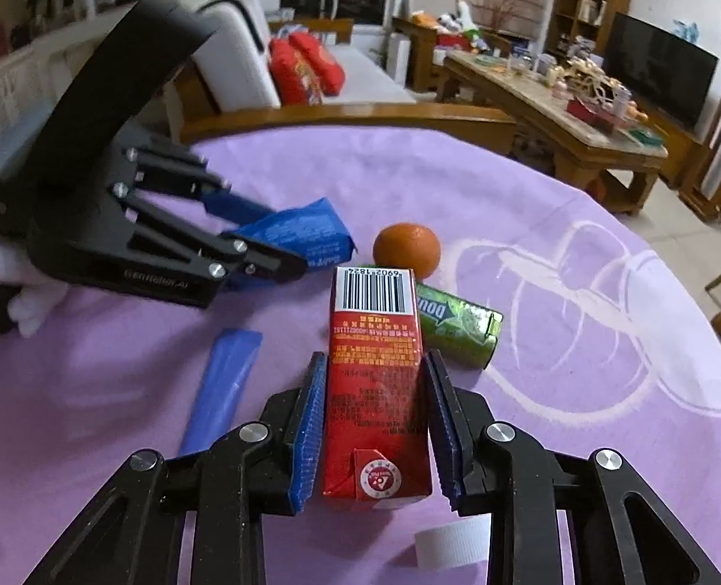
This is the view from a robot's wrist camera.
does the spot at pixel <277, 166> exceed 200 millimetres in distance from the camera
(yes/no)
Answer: Yes.
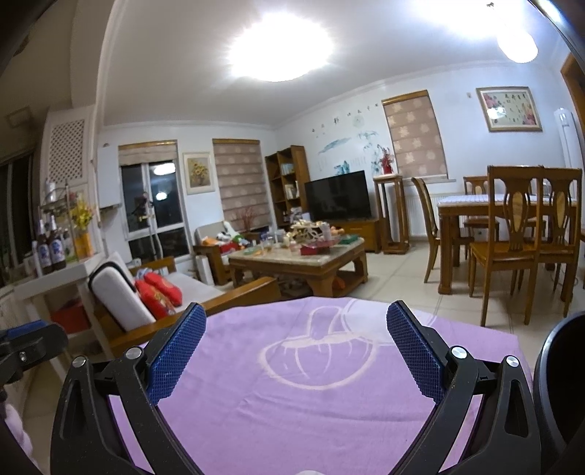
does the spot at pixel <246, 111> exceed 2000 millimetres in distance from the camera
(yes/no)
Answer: Yes.
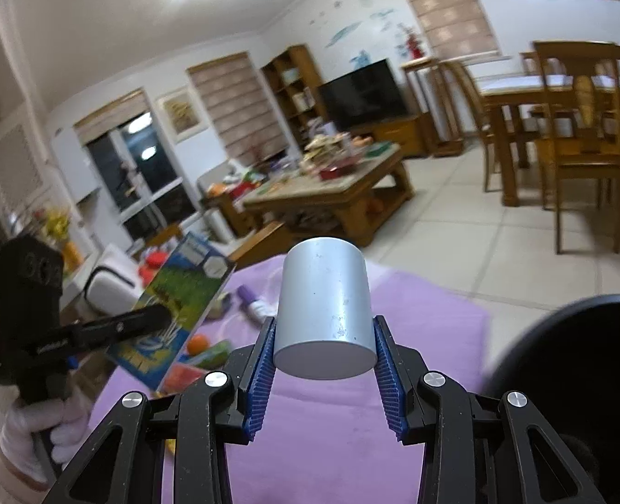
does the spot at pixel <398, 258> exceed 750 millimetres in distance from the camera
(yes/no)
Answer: Yes.
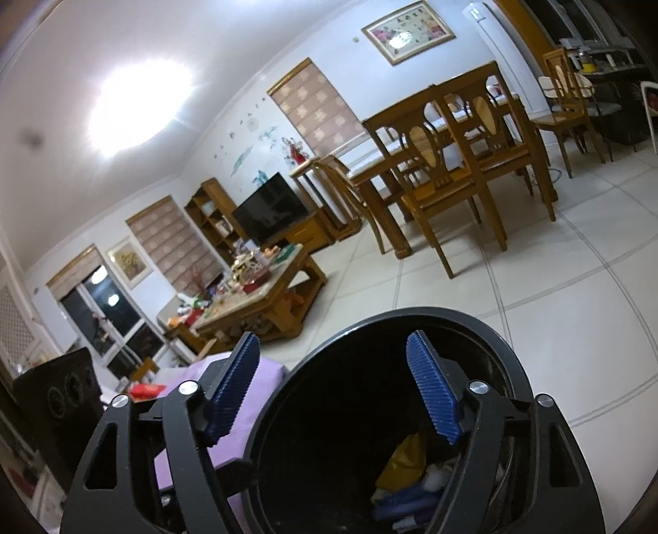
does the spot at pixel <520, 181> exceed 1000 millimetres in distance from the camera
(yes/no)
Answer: Yes.
